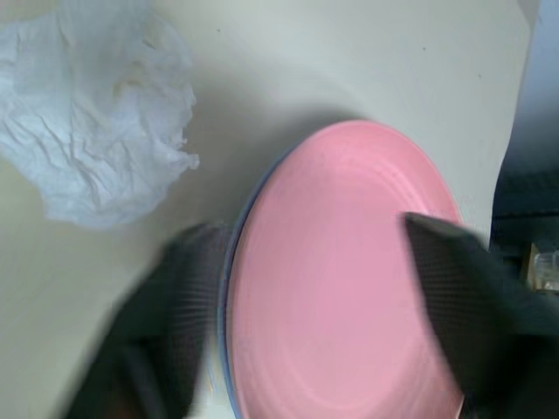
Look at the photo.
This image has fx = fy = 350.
Work out how much farther the pink plate @ (340,280) lies from the camera than point (138,136) does.
6.8 centimetres
the depth at point (282,228)?
17.8 centimetres
Farther one, point (100,180) or point (355,223)?
point (355,223)
What's the distance to point (117,109) from the camera position?
13.7 centimetres
How far into the scene is point (109,271), counting from the camera?
14.2 centimetres
9 centimetres: is point (251,156) farther than that from the camera?
yep
